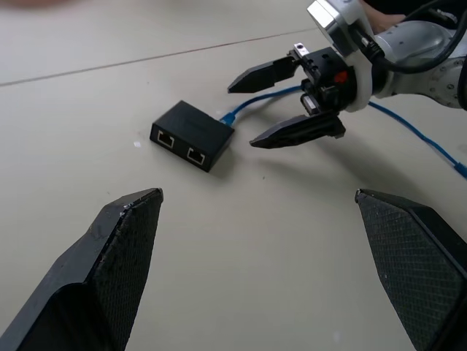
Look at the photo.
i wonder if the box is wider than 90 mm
nope
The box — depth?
223 mm
